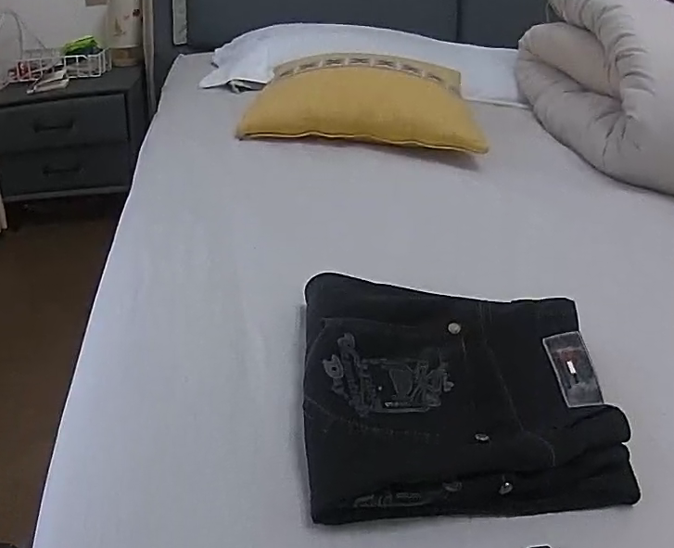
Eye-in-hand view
please estimate depth for pixel (x=652, y=503)
38.1 cm.
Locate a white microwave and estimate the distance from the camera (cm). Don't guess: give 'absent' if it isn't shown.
absent
What is the Euclidean distance between pixel (x=339, y=183) and pixel (x=613, y=359)?
47.4 cm.
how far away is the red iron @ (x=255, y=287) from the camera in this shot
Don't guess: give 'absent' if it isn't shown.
absent
Locate the yellow pillow with one point. Don't guess: give 'absent' if it isn't shown.
(x=362, y=109)
Where in the image do you see the rolled white duvet, and how far from the camera (in cm)? Don't guess: give 'absent' if it isn't shown.
(x=668, y=96), 92.3 cm
